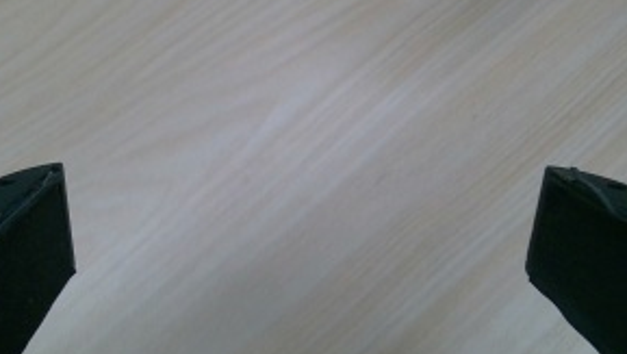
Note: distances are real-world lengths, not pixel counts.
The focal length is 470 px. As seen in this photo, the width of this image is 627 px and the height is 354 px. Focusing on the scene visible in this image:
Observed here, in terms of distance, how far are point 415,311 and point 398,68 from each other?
107mm

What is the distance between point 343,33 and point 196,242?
0.122 meters

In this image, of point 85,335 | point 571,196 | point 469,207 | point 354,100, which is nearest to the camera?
point 571,196

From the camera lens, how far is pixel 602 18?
0.228m

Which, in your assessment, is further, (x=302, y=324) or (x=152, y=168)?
(x=152, y=168)

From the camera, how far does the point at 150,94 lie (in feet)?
0.697

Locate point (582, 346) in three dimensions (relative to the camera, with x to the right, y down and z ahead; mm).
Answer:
(84, 53, 162)

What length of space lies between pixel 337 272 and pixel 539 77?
0.406ft

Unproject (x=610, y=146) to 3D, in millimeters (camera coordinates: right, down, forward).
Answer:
(114, -12, 196)

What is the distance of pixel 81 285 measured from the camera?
0.169m

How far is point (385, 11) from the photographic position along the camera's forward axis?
0.233 meters

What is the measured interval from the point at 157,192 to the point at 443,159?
0.116 meters

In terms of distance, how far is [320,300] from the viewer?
16.7 centimetres

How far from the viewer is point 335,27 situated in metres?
0.230

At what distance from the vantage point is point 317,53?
0.728 ft

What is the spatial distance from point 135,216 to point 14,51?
12.9cm

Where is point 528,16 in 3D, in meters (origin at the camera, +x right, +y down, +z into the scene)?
(0.100, -0.075, 0.230)

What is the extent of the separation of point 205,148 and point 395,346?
10.6 centimetres

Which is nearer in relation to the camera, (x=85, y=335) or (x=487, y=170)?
(x=85, y=335)

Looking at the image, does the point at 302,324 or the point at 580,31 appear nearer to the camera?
the point at 302,324

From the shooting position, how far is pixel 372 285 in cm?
17.0

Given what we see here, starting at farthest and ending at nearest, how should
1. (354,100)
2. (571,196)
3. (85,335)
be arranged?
(354,100)
(85,335)
(571,196)

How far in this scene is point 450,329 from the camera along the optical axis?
164 millimetres
